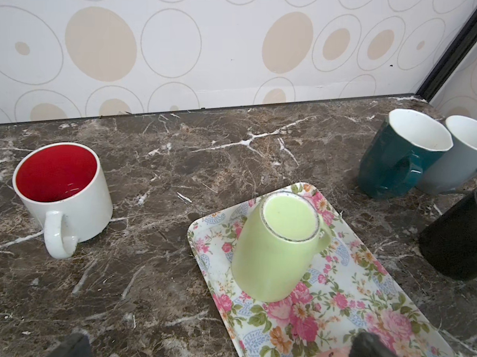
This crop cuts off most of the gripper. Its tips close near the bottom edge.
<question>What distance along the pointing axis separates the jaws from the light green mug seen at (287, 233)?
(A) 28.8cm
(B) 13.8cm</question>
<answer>(B) 13.8cm</answer>
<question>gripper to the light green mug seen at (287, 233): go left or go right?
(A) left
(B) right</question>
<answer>(B) right</answer>
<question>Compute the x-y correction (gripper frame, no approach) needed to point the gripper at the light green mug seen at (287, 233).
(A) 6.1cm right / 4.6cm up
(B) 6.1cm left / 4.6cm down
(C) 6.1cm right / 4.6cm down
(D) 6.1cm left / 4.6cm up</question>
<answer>(C) 6.1cm right / 4.6cm down</answer>
